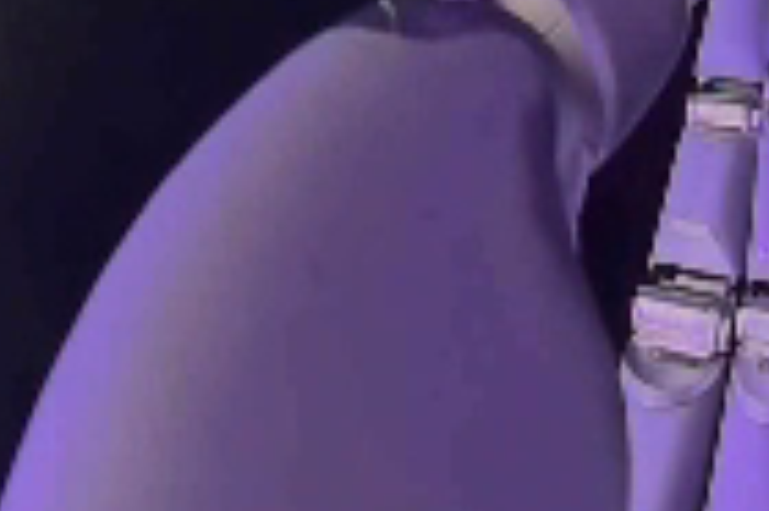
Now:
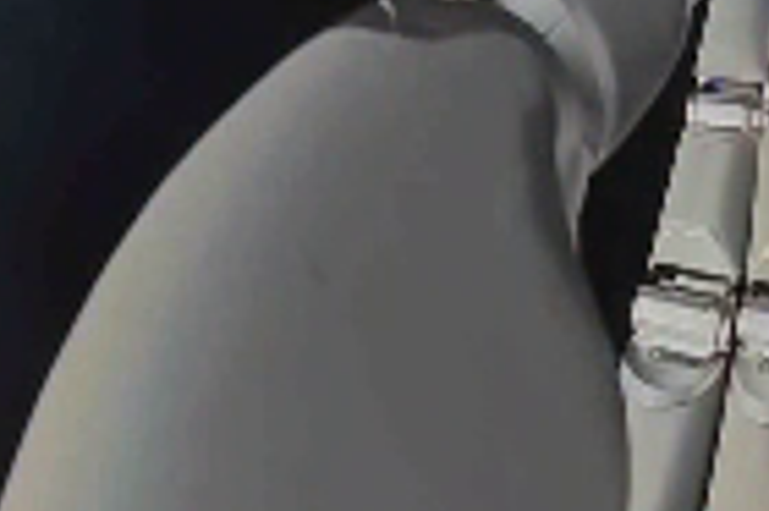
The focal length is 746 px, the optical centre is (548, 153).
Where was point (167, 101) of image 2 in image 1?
[175, 98]
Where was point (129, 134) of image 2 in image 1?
[137, 131]
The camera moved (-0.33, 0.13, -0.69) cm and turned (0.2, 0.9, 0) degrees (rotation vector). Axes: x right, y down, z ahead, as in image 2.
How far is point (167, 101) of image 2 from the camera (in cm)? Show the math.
In image 1: (175, 98)
Lens distortion: too large to triangulate
Depth ≈ 94.9 cm
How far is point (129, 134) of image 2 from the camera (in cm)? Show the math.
In image 1: (137, 131)
Lens distortion: too large to triangulate
Depth ≈ 95.7 cm
